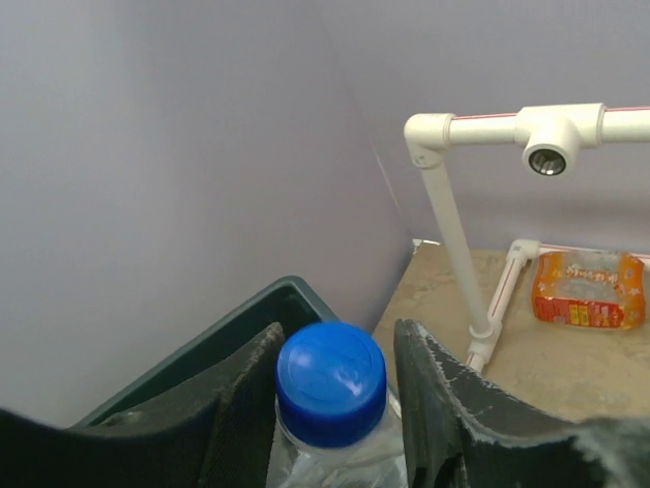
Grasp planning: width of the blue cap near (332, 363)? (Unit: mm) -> 27 millimetres
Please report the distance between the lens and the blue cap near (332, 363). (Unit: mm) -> 116 millimetres
